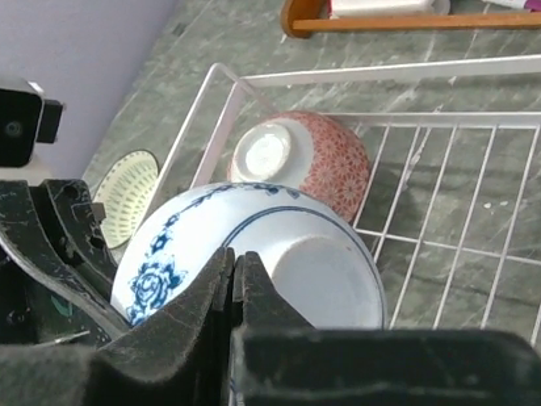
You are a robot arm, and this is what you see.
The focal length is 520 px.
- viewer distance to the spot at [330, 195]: 35.9 centimetres
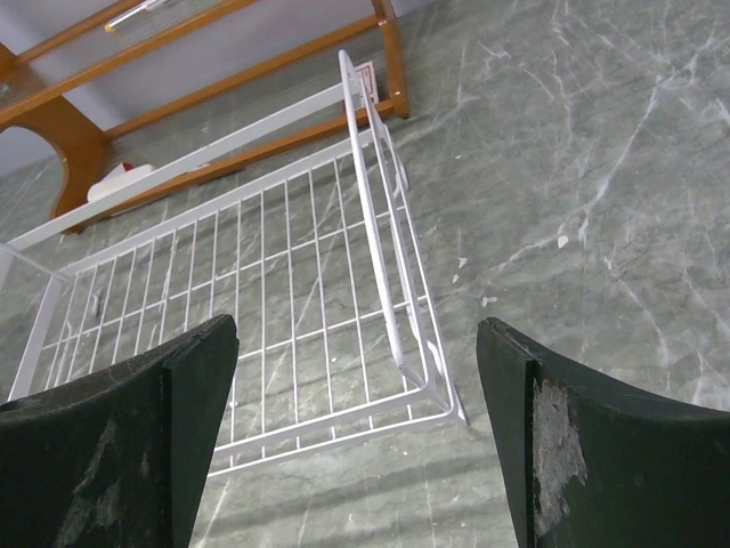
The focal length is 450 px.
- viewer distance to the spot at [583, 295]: 31.7 centimetres
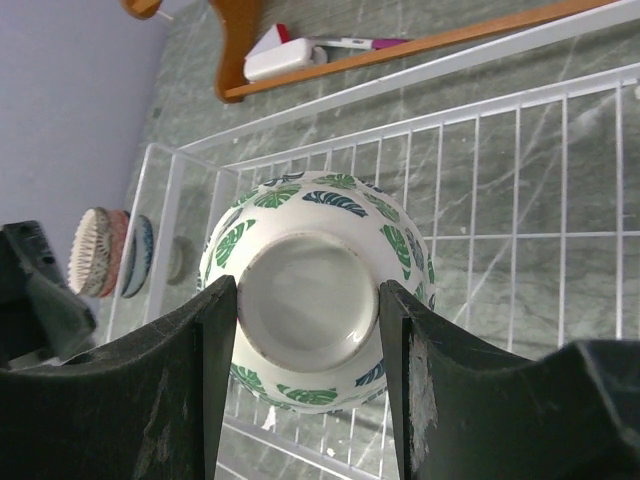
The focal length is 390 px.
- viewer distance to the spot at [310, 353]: 14.5 centimetres
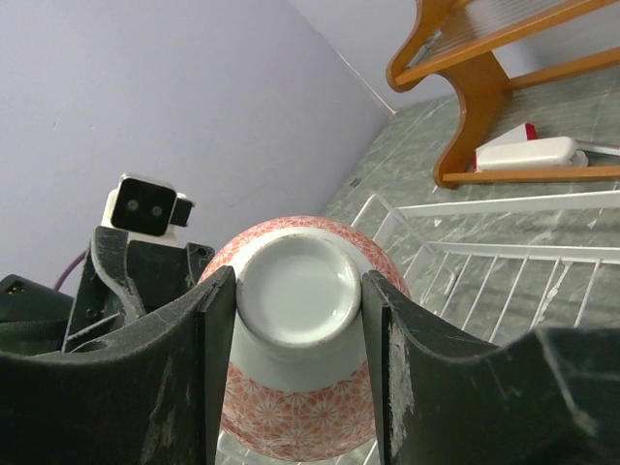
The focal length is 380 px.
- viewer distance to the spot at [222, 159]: 72.0 centimetres
